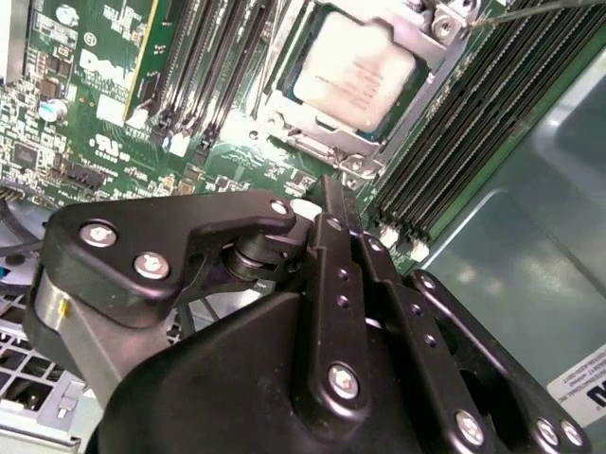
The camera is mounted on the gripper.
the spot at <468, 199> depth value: 20cm
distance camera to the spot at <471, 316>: 12cm
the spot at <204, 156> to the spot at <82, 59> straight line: 7cm
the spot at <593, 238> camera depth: 14cm
